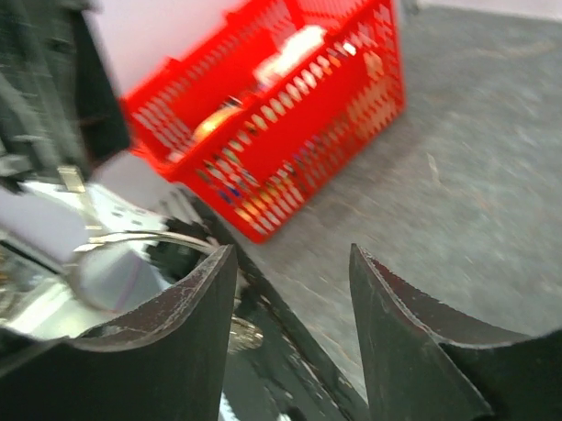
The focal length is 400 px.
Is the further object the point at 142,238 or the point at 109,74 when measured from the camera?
the point at 142,238

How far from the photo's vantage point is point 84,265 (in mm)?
872

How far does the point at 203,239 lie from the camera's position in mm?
589

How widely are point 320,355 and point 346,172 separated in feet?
1.047

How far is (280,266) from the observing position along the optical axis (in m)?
0.636

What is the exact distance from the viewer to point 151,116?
746mm

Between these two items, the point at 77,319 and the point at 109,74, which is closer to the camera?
the point at 109,74

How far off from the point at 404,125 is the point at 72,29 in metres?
0.591

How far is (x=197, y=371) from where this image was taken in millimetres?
89

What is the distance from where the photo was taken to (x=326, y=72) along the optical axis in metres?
0.563

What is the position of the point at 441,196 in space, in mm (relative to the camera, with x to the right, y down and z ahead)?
(239, -20, 578)

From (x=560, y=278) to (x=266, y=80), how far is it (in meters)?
0.603

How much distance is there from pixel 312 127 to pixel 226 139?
147 millimetres

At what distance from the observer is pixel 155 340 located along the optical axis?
68mm

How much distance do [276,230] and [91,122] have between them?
1.574 feet

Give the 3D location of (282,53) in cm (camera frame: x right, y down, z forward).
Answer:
(0.4, -32.5, 81.5)

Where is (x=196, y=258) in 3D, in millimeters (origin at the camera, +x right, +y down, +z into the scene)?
(-121, 69, 576)

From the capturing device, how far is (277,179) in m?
0.622

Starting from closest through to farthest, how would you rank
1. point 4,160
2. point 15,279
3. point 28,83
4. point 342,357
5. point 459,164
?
point 28,83 → point 4,160 → point 342,357 → point 459,164 → point 15,279

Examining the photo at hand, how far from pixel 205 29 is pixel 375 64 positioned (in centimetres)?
34.9

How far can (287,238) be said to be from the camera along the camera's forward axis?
2.183 ft

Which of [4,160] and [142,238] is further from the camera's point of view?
[142,238]

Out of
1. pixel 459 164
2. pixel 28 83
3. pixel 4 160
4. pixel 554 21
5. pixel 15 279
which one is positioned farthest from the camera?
pixel 15 279
